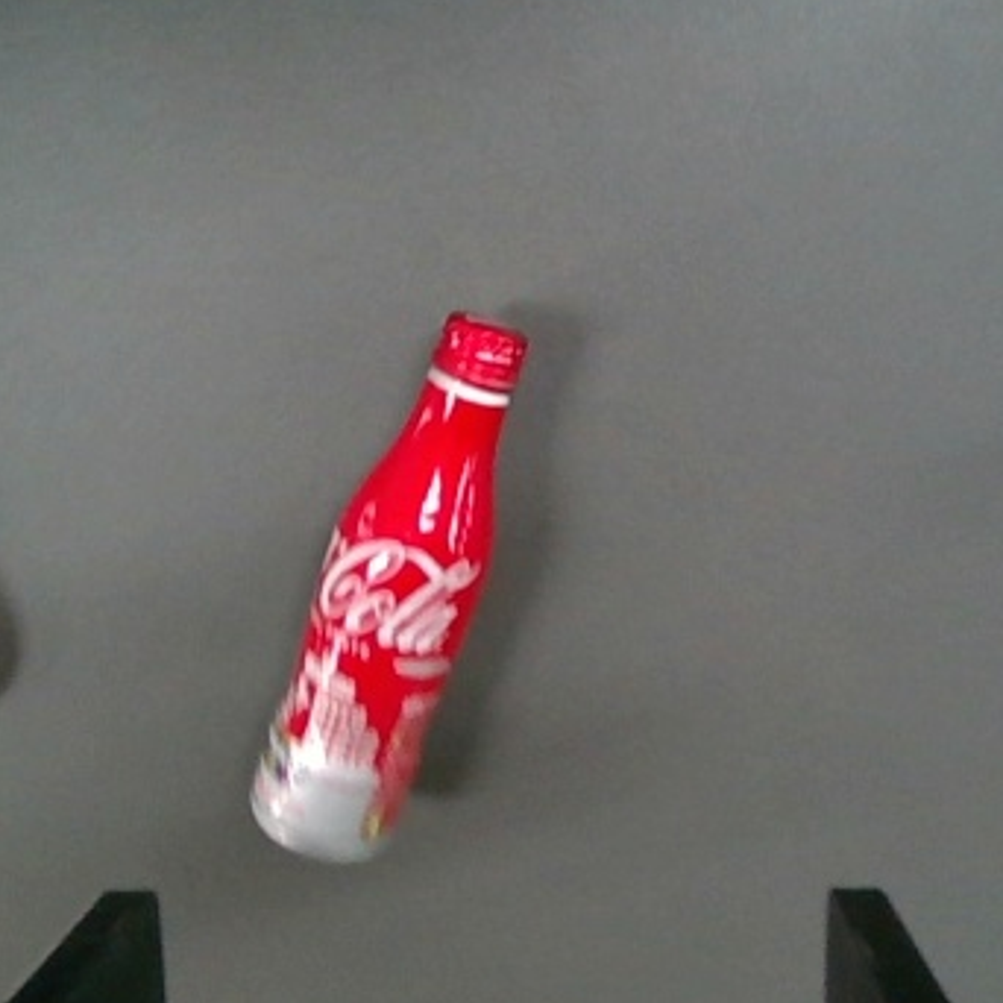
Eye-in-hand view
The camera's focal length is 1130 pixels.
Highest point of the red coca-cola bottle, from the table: 0.053 m
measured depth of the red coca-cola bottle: 0.353 m
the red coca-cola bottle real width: 0.050 m
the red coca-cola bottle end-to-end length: 0.188 m
